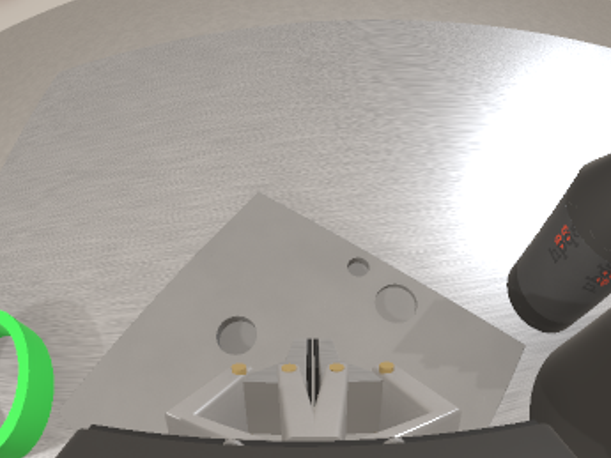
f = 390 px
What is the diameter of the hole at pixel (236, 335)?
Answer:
0.8 in
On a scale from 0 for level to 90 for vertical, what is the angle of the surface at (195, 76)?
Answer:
0°
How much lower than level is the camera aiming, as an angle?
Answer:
54°
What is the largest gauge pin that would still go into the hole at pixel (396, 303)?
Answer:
0.8 in
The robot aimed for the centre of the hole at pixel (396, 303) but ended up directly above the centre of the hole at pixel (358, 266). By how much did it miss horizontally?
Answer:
1.1 in
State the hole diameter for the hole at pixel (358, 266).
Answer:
0.5 in
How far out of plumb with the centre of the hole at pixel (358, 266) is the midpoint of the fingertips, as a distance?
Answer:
2.5 in
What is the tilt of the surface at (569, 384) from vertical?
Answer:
1°
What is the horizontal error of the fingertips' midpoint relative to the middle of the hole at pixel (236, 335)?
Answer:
1.7 in
